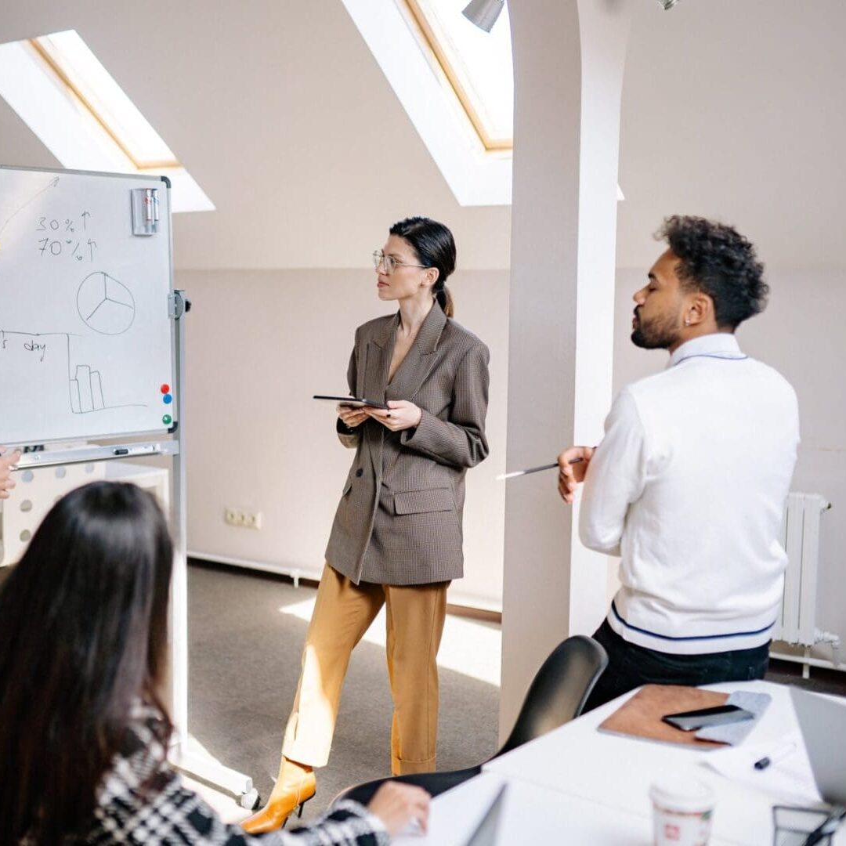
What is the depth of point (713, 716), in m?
1.668
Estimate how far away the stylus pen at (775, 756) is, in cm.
153.9
